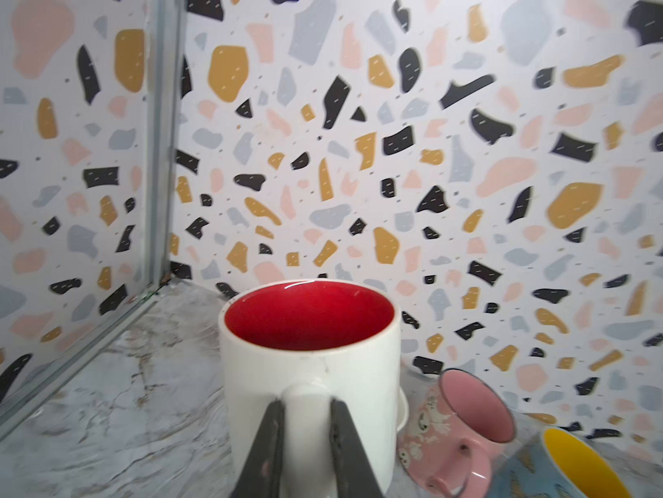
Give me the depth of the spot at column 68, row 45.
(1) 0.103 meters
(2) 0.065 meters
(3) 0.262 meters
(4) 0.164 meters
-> 3
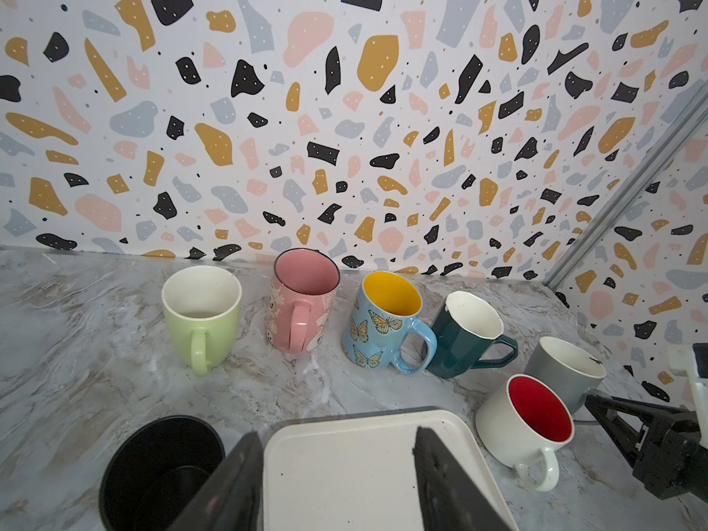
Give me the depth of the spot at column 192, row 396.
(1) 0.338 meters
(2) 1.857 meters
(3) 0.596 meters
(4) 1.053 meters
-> 1
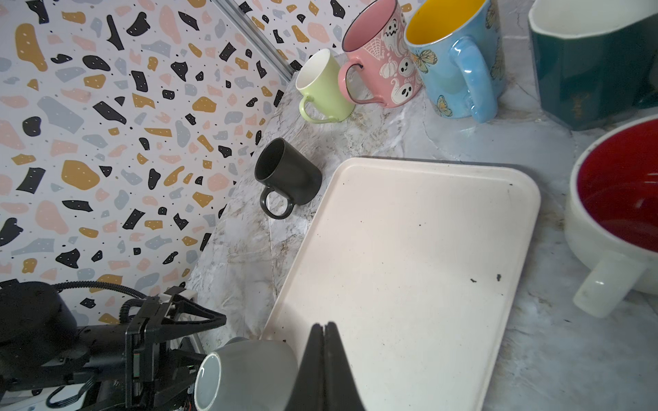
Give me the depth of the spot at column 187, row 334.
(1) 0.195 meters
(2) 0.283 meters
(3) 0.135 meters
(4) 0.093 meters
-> 2
